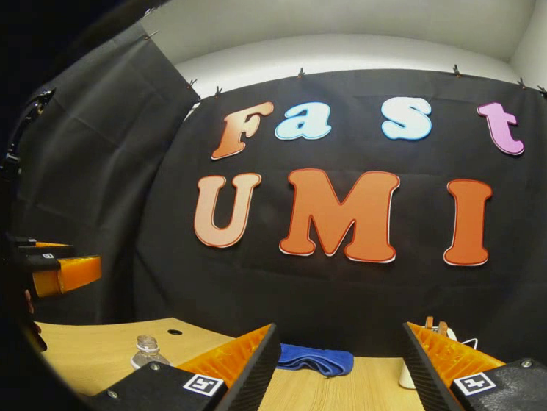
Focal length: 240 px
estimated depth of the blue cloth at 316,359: 506 millimetres
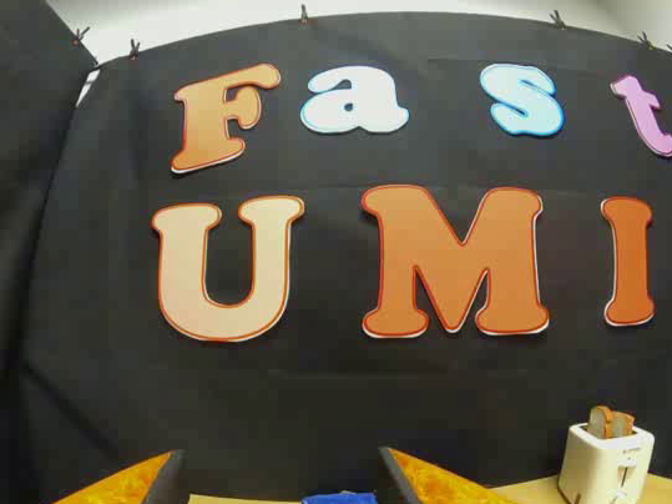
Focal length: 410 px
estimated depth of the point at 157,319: 701 millimetres
